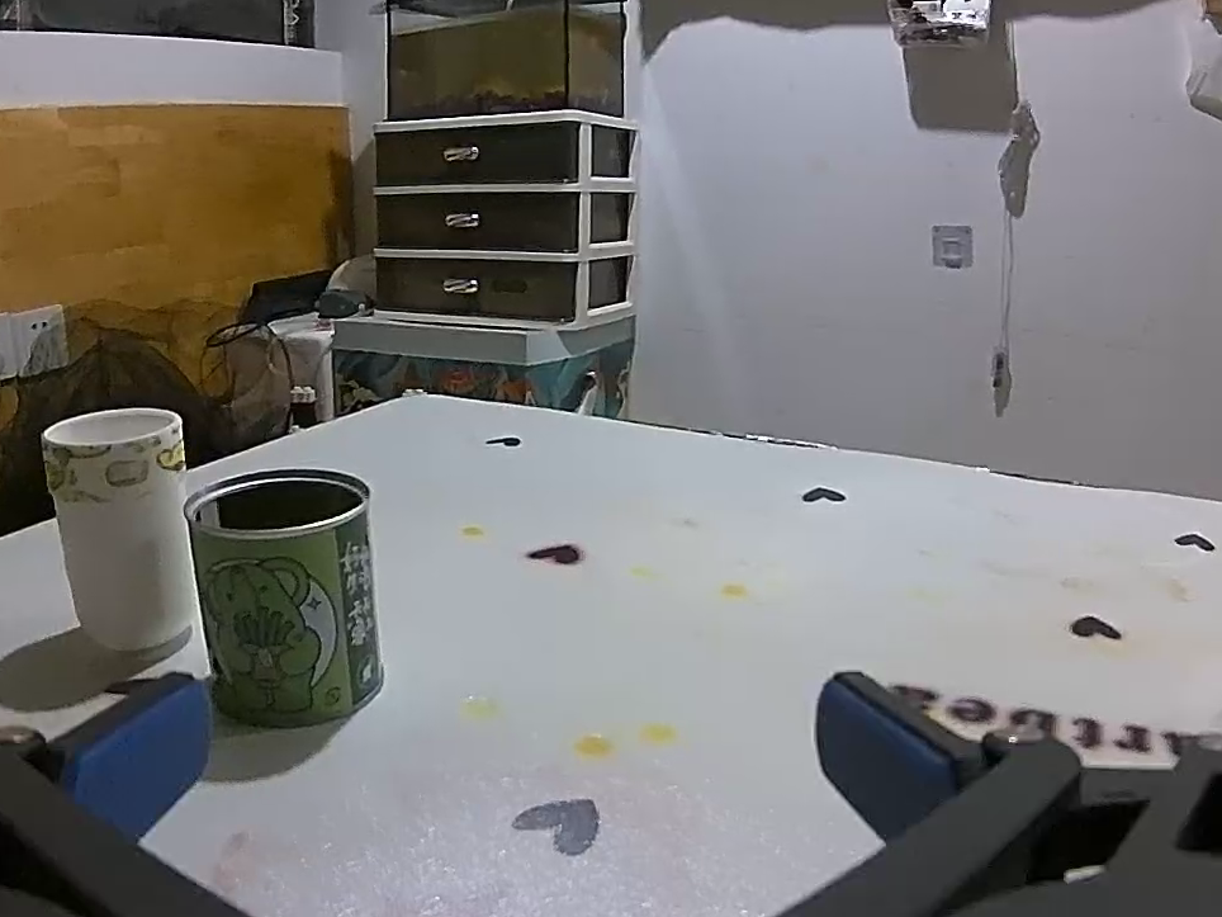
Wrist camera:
Question: Wider than 3.7 cm? I mean the green tin at (279,542). Reply YES or NO.
Answer: YES.

Question: Which has the larger depth value, the socket at (39,330) or the green tin at (279,542)?
Answer: socket

Question: Give the depth of the white cup at (117,467) relative to the camera. In cm, please. Just the number.
Answer: 37

